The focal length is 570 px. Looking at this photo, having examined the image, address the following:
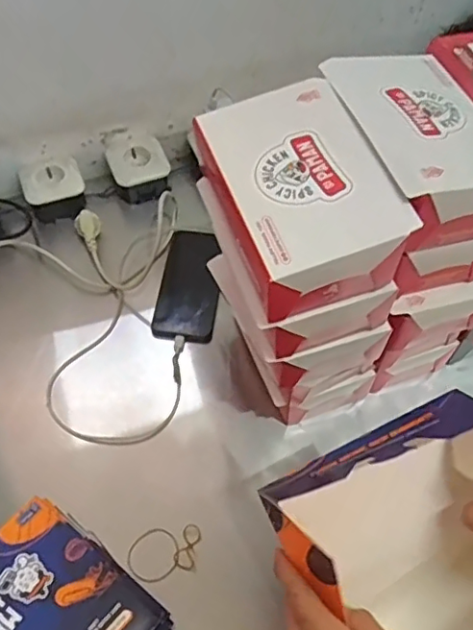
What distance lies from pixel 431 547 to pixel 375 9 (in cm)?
72.4

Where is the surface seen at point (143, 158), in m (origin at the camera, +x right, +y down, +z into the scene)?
(-0.133, -0.224, 0.850)

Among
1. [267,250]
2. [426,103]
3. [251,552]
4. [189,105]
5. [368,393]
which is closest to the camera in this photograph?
[267,250]

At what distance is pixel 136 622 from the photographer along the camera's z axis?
49.0 centimetres

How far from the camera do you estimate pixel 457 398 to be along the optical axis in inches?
16.79

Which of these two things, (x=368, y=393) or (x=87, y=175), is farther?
(x=87, y=175)

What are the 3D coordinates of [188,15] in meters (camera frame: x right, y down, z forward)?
(-0.068, -0.433, 0.866)

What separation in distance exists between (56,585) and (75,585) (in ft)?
0.06

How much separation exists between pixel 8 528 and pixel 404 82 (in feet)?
1.74

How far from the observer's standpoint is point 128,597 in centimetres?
50.0

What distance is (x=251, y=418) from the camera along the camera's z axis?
0.71m

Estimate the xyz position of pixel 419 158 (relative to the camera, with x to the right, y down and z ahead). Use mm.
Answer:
(139, -118, 440)

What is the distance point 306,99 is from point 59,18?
573mm

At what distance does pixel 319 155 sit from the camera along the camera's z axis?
45.1cm

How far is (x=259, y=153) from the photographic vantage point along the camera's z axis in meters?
0.47

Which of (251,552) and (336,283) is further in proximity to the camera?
(251,552)

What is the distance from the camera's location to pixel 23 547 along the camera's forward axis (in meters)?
0.51

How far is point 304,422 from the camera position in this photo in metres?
0.69

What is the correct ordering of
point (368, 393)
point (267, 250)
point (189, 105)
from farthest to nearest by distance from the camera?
point (189, 105) > point (368, 393) > point (267, 250)

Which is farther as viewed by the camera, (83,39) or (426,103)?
(83,39)

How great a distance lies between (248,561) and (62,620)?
20.4cm

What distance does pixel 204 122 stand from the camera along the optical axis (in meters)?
0.48

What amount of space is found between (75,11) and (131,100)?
0.14 m
